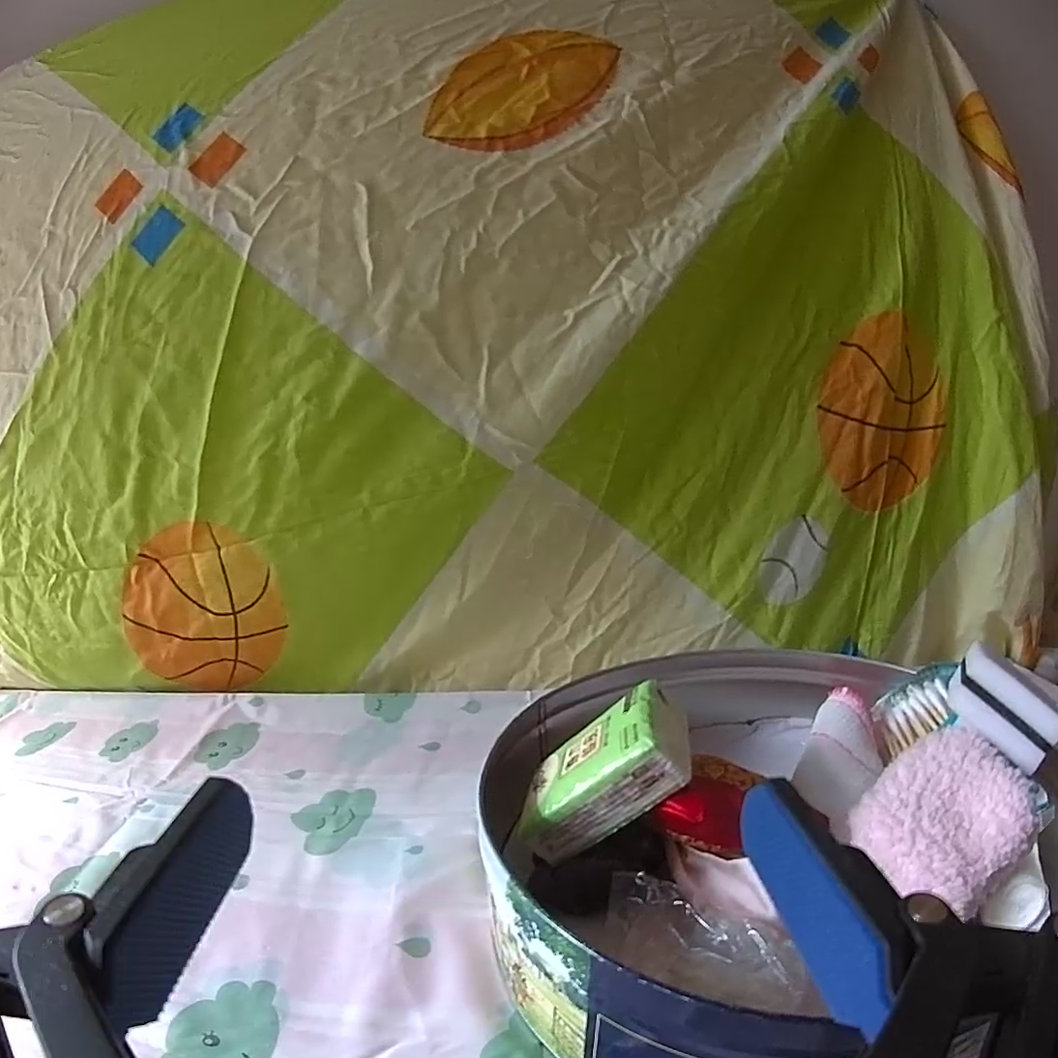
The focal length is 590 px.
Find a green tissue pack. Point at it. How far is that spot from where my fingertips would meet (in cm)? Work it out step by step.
Where the fingertips would meet: pixel (493, 768), depth: about 13.1 cm
Green tissue pack: pixel (608, 761), depth: about 20.4 cm
Ahead = object depth - fingertip depth = 20.4 - 13.1 = 7.3 cm
Right of the fingertips: about 4.1 cm
Down from the fingertips: about 1.8 cm
Total distance = sqrt(ahead^2 + right^2 + down^2) = sqrt(7.3^2 + 4.1^2 + 1.8^2) = 8.6 cm
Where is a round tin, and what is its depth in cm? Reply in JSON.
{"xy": [705, 1028], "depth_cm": 10.8}
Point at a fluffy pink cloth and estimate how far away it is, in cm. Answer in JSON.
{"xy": [943, 824], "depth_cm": 16.2}
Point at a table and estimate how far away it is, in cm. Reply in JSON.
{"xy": [338, 931], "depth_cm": 22.1}
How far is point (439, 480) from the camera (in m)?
0.392
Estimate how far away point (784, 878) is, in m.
0.086
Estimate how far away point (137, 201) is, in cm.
31.1
